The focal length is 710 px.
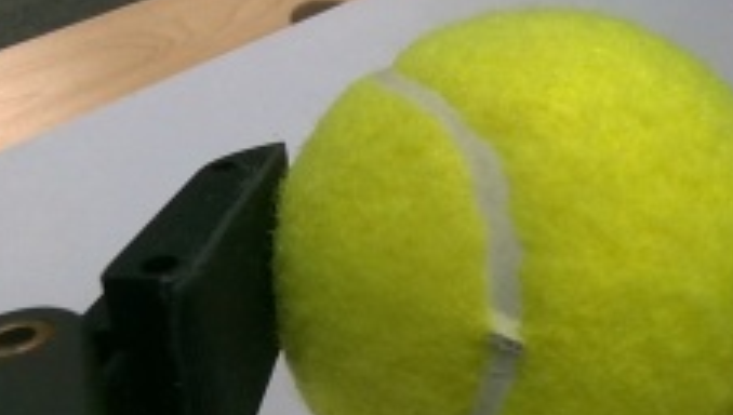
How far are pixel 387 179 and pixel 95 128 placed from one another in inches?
12.62

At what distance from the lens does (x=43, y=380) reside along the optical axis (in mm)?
71

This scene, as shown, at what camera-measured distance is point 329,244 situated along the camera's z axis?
8.5 cm

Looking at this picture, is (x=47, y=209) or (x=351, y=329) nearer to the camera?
(x=351, y=329)

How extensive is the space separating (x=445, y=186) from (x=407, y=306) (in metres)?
0.01

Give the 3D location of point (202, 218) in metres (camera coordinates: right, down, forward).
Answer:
(-0.019, 0.002, 0.090)

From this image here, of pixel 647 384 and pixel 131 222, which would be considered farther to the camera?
pixel 131 222

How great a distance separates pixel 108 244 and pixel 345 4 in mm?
224

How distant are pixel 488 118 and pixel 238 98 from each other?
0.33 meters

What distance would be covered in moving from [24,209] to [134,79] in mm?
126

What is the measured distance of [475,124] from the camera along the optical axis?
0.249 ft

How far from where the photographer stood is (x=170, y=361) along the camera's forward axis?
0.08m

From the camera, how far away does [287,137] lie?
1.211 ft

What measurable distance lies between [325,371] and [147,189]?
0.27m

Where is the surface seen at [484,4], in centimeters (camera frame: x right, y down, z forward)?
(8.0, -13.5, 47.1)

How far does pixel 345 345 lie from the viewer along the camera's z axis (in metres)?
0.08

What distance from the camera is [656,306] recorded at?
6.8 cm

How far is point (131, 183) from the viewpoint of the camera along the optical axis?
0.34 metres

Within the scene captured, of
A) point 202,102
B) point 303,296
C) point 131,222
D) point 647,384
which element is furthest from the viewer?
point 202,102

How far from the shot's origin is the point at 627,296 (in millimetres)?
68

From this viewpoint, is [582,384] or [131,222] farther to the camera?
[131,222]

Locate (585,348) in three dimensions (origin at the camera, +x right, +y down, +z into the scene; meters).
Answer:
(0.023, 0.015, 0.069)

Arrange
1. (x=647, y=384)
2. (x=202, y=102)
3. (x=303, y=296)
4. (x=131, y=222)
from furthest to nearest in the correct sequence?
(x=202, y=102) → (x=131, y=222) → (x=303, y=296) → (x=647, y=384)
